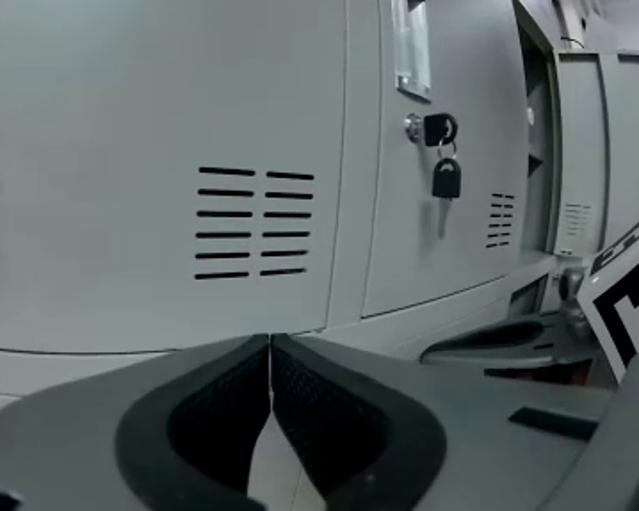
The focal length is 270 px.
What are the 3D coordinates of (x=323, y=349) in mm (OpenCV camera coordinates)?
(2, 37, 106)

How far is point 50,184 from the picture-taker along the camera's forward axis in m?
0.080

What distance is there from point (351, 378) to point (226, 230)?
0.090 m

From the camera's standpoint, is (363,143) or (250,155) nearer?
(250,155)

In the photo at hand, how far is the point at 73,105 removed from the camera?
0.250ft

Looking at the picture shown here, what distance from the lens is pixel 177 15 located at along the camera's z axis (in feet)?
0.284

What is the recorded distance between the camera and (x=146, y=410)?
0.057 metres

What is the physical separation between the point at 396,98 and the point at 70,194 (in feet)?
0.679

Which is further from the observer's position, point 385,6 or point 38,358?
point 385,6

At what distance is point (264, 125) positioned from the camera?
0.417 feet

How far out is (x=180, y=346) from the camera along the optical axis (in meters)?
0.135

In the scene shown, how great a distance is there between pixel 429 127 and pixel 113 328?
0.749ft

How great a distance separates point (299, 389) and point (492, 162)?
289mm

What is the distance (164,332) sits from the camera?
12.8 centimetres

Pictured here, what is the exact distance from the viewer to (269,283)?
0.502 feet

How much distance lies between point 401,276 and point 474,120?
0.168 metres

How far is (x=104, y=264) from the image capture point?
0.103 metres

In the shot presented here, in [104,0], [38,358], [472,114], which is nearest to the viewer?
[104,0]

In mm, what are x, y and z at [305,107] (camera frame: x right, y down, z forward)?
(-6, -83, 137)

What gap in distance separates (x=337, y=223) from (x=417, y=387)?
108mm

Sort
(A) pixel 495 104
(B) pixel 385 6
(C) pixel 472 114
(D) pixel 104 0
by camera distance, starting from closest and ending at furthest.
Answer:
(D) pixel 104 0
(B) pixel 385 6
(C) pixel 472 114
(A) pixel 495 104

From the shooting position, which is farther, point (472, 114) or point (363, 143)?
point (472, 114)

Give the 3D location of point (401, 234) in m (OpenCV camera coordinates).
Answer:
(0.061, -0.015, 0.201)
